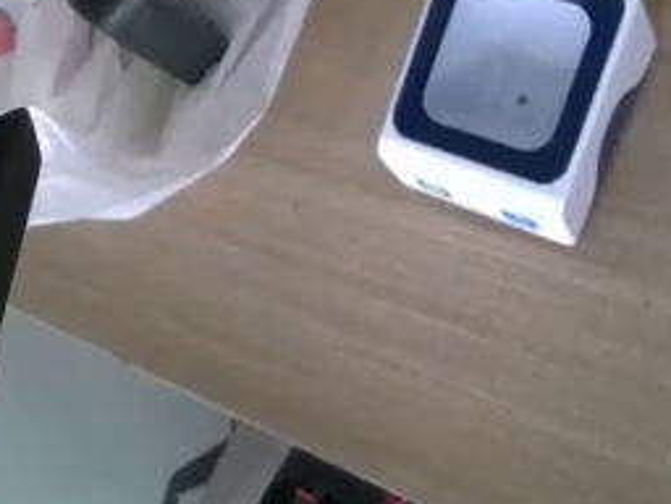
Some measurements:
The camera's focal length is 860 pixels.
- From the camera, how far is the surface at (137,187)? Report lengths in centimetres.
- It's roughly 45.6 centimetres from the lens.
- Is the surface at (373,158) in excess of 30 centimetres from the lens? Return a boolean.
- true
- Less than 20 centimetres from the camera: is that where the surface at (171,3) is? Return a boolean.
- false
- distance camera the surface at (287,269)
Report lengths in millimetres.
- Roughly 472 millimetres from the viewpoint.
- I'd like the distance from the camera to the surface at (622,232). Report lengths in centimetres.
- It's roughly 40.7 centimetres from the lens.
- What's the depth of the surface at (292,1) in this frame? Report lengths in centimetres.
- The camera is 44.0 centimetres from the surface at (292,1).
